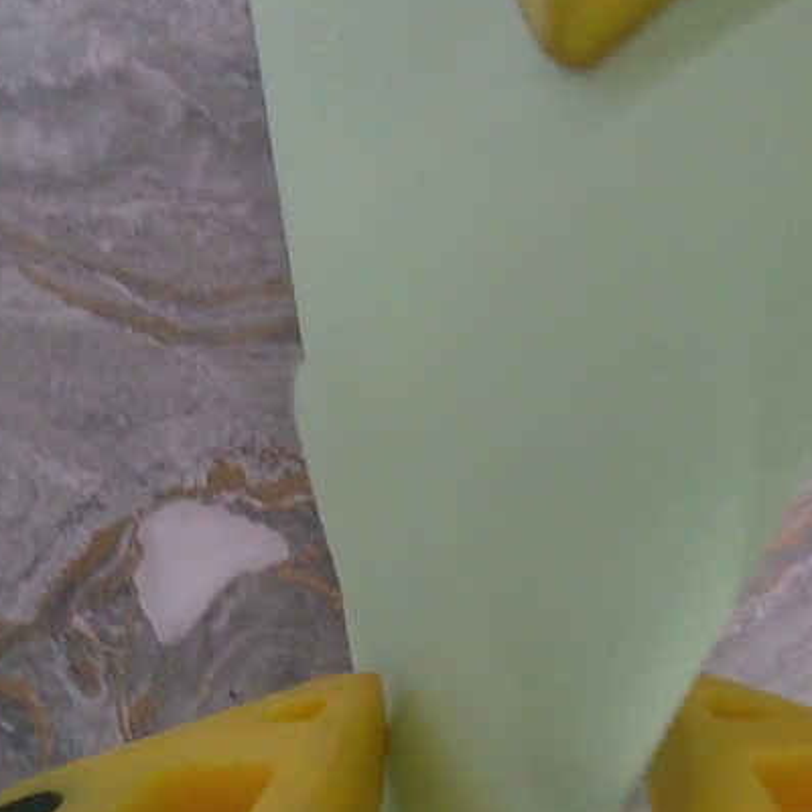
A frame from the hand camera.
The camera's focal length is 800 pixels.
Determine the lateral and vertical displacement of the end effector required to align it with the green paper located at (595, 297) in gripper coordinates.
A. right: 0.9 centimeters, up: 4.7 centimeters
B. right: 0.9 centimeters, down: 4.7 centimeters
A.

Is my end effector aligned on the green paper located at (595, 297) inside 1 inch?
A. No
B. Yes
A.

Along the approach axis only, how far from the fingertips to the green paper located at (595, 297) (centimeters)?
1.2 centimeters

